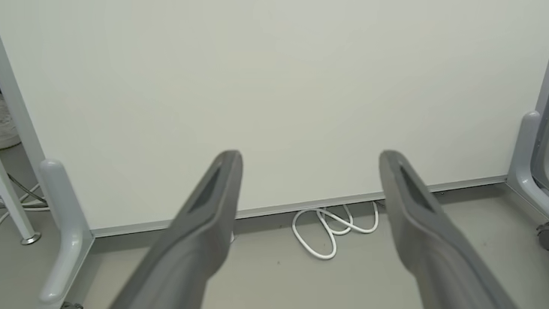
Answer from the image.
- Where along the depth axis is the spot at pixel x=13, y=143, counting from the camera? Use mm. Number only.
= 1329
- Which has the lower depth value, the spot at pixel x=235, y=265 or the spot at pixel x=108, y=23?
= spot at pixel x=108, y=23
- What is the depth value of the spot at pixel x=466, y=53? Use mm. Number only.
= 640
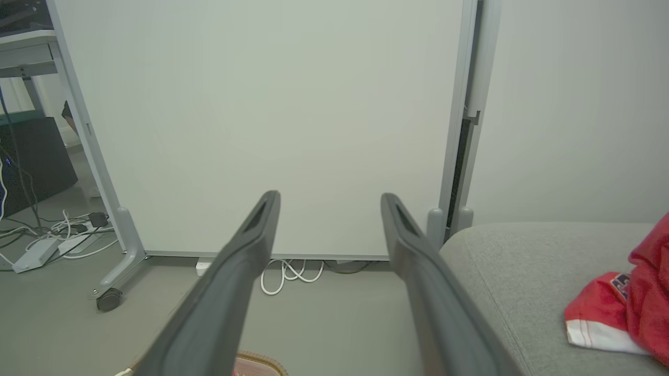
- Where along the depth axis is the spot at pixel x=426, y=87, counting from the camera? Use mm. Number only.
= 584
- What is the depth value of the spot at pixel x=198, y=125? Use mm. Number only.
= 658
